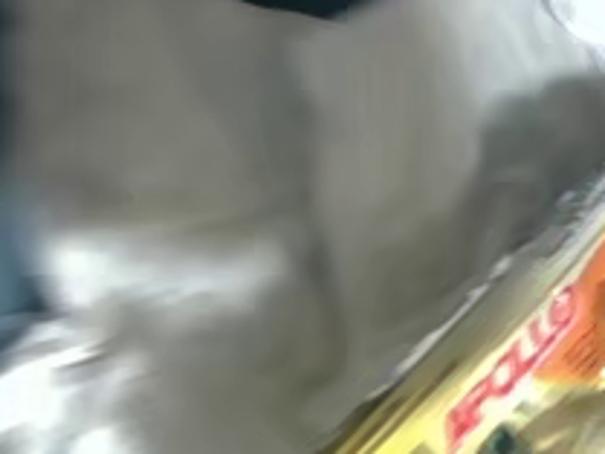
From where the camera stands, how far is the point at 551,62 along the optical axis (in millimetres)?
156

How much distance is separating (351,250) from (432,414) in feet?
0.106

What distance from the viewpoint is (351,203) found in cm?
15.8

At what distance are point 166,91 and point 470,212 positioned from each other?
0.183 ft

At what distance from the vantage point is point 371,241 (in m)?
0.158

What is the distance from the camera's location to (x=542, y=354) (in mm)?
147

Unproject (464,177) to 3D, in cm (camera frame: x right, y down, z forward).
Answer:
(2.7, -0.8, 15.5)

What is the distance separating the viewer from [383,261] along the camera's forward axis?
15.9 cm

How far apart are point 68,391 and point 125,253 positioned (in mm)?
28

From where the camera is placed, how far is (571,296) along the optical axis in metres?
0.148

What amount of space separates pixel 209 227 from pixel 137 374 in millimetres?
29

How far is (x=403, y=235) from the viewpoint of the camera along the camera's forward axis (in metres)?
0.157

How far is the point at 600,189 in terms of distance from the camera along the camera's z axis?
0.150 metres

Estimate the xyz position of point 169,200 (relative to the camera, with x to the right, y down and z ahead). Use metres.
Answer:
(-0.023, -0.005, 0.164)

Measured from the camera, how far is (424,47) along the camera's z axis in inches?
5.96

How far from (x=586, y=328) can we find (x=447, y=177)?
33mm

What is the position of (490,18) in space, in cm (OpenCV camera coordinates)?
(3.2, -3.5, 15.3)
